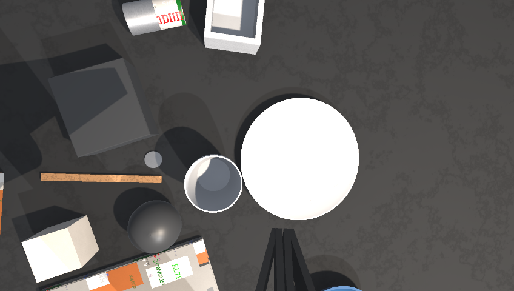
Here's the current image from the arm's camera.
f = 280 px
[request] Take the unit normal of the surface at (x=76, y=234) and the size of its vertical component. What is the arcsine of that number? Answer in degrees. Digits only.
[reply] 0
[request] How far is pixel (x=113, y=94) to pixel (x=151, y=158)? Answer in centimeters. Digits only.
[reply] 8.7
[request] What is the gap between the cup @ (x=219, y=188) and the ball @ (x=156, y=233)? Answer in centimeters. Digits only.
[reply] 2.8
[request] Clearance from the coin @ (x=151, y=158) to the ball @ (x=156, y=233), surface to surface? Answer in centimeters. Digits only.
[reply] 3.9
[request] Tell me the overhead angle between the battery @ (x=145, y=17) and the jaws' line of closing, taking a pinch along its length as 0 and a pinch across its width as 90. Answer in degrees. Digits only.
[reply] 16
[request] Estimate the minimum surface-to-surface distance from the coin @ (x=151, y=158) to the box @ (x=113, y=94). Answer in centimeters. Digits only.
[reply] 1.6
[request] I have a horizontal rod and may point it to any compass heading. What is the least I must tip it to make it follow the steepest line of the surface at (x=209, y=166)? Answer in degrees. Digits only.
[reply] 0
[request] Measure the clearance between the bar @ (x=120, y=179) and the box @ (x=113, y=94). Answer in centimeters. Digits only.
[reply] 2.3
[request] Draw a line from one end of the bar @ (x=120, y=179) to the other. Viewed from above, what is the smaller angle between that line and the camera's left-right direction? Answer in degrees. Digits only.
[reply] 3
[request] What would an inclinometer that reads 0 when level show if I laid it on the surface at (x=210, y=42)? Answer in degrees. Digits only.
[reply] 90
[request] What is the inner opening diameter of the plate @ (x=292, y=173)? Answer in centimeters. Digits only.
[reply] 15.0
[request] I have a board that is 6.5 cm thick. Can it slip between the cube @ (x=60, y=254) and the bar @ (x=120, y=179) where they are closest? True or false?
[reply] false
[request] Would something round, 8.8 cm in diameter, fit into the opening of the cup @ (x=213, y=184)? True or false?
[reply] false
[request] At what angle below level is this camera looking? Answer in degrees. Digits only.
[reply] 81
